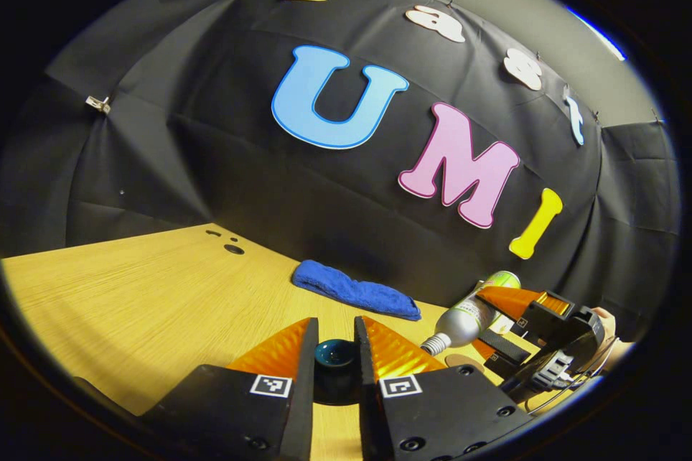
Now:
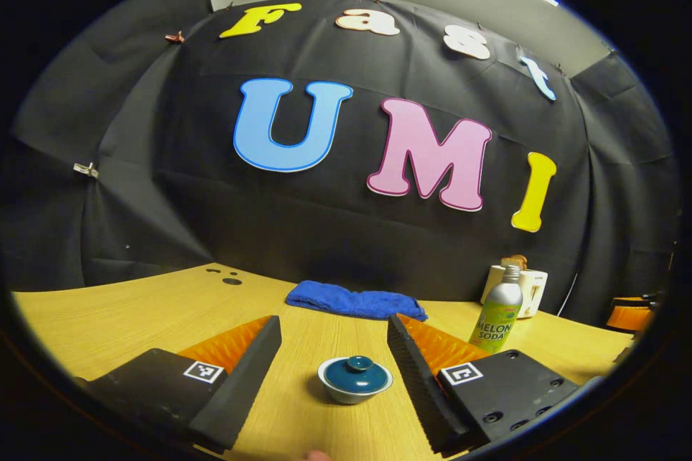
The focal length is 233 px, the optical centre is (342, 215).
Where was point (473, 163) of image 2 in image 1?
[496, 184]
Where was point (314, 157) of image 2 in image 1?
[353, 139]
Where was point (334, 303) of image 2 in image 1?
[340, 290]
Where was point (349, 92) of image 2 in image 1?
[404, 85]
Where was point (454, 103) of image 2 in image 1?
[496, 123]
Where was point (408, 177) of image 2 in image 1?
[437, 182]
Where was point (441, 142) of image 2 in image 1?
[474, 157]
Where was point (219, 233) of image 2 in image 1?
[228, 195]
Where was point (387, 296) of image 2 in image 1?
[385, 290]
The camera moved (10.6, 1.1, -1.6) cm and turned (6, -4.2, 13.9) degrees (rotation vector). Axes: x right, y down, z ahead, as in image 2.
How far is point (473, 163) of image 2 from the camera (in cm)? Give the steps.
Same point in image 1: (496, 184)
Lens distortion: too large to triangulate
Estimated depth ≈ 64.6 cm
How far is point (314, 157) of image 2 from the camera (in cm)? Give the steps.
Same point in image 1: (353, 139)
Lens distortion: too large to triangulate
Estimated depth ≈ 64.8 cm
